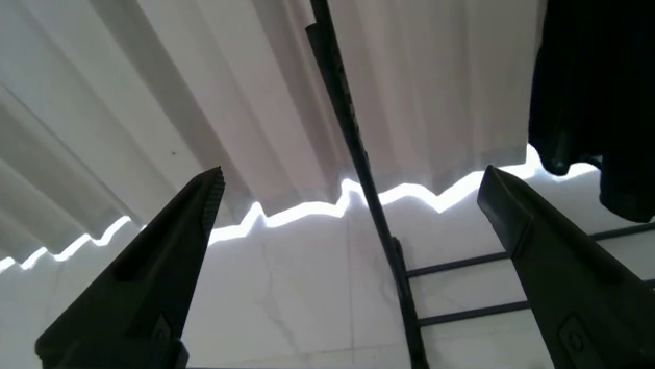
Between the surface at (26, 169) and the surface at (120, 130), which is at greater depth? Answer: Measured from the camera, the farther of the surface at (26, 169) and the surface at (120, 130) is the surface at (26, 169).
Between the surface at (395, 193) and the surface at (164, 130), which is at greater depth? Answer: Measured from the camera, the farther of the surface at (395, 193) and the surface at (164, 130) is the surface at (395, 193).
Between the surface at (234, 249) and the surface at (462, 171), which is at greater depth? Answer: Measured from the camera, the farther of the surface at (234, 249) and the surface at (462, 171) is the surface at (234, 249).
How far is the surface at (172, 182) from where the picture was taken? Answer: In camera coordinates, the surface at (172, 182) has a depth of 103.6 cm.
The surface at (164, 130) and the surface at (462, 171): distance? Answer: The surface at (462, 171) lies at a distance from the surface at (164, 130) of about 86.0 cm.
